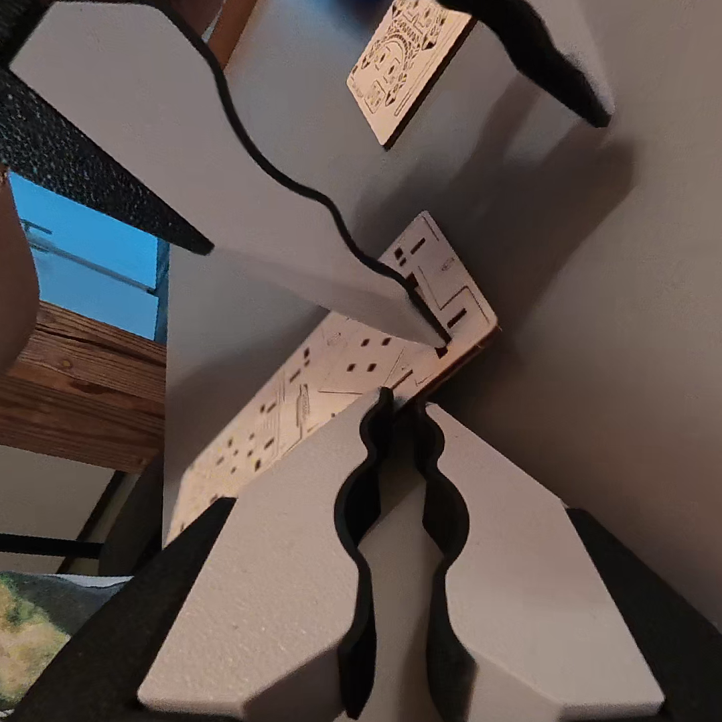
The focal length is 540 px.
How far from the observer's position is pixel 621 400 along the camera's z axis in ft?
0.39

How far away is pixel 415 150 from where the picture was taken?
240 mm

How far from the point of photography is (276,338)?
0.29 meters

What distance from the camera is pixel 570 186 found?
157 millimetres

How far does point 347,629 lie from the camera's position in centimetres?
6.7

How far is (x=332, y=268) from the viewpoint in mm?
127

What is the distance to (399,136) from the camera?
0.26 m

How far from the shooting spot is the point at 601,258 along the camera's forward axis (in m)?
0.14

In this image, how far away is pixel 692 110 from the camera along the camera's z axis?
0.13 meters
